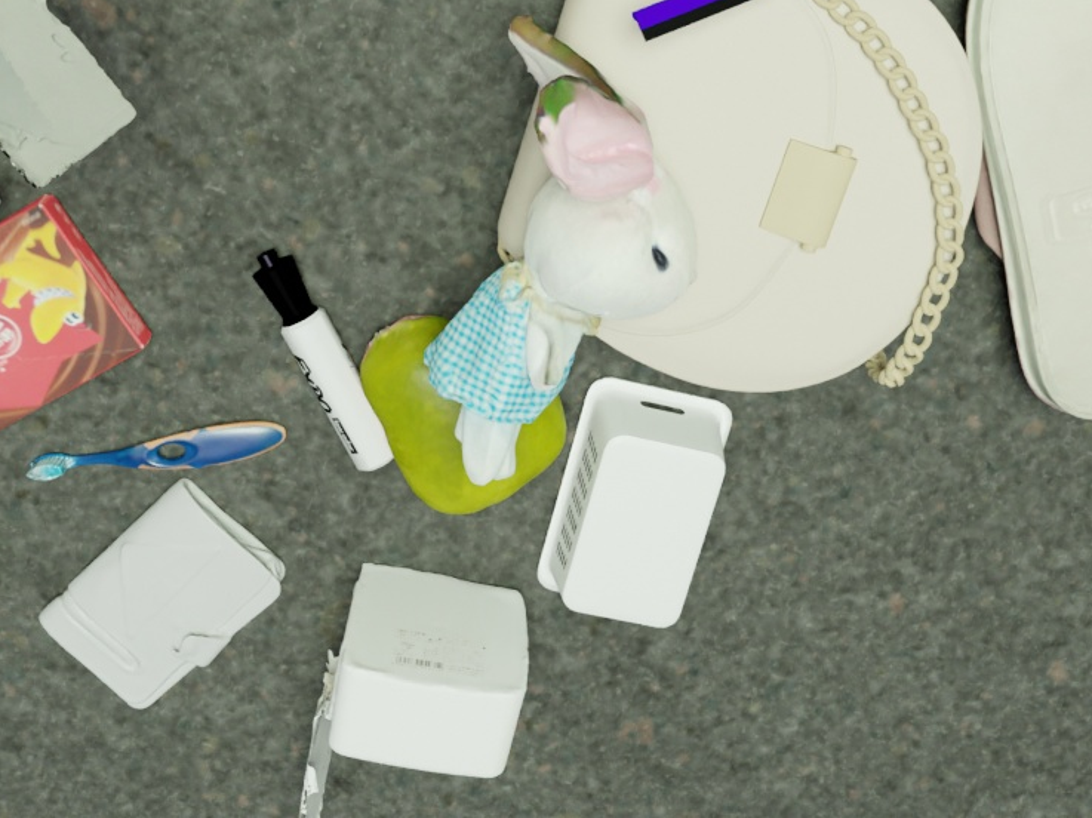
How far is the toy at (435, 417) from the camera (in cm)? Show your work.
Edge pixels: (371, 339), (550, 466)
Physical size ≈ 11.3 cm
Apparent size = √((550 - 371)² + (466 - 339)²) = 219 px
Focal length ≈ 1360 px
Depth = focal length × physical size / apparent size = 1360 × 11.3 / 219 = 70.2 cm
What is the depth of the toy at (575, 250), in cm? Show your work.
Edge pixels: (590, 64), (481, 486)
Physical size ≈ 18.8 cm
Apparent size = √((590 - 481)² + (486 - 64)²) = 436 px
Depth = focal length × physical size / apparent size = 1360 × 18.8 / 436 = 58.6 cm
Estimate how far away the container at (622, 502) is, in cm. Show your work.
Edge pixels: (668, 390), (603, 618)
Physical size ≈ 12.6 cm
Apparent size = √((668 - 603)² + (618 - 390)²) = 237 px
Depth = focal length × physical size / apparent size = 1360 × 12.6 / 237 = 72.3 cm
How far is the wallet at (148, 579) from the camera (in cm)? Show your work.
Edge pixels: (90, 671), (240, 524)
Physical size ≈ 11.3 cm
Apparent size = √((240 - 90)² + (671 - 524)²) = 210 px
Depth = focal length × physical size / apparent size = 1360 × 11.3 / 210 = 73.2 cm
